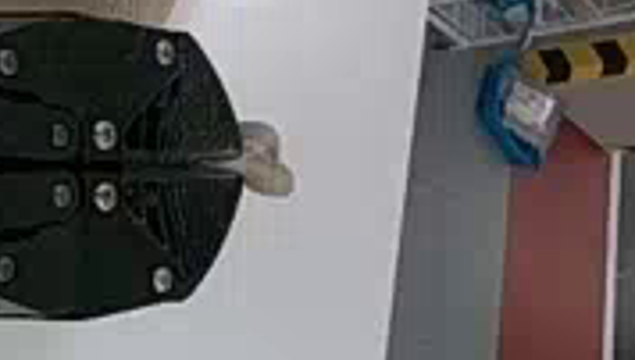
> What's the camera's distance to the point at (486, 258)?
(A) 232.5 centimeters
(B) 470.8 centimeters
(A) 232.5 centimeters
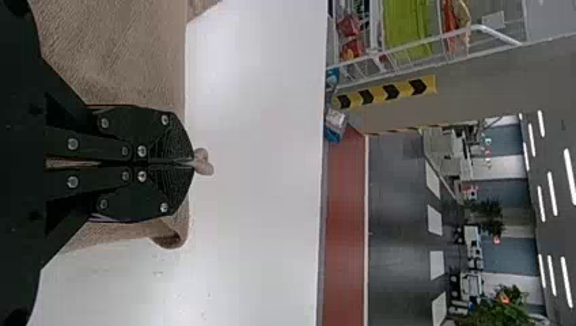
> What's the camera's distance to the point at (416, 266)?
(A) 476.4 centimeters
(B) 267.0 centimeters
(A) 476.4 centimeters
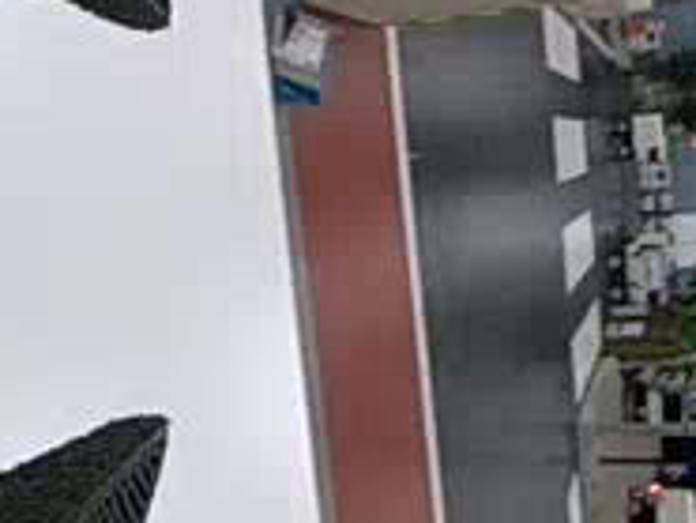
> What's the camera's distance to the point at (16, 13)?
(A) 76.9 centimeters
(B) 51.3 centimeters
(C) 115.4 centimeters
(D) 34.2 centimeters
(D) 34.2 centimeters
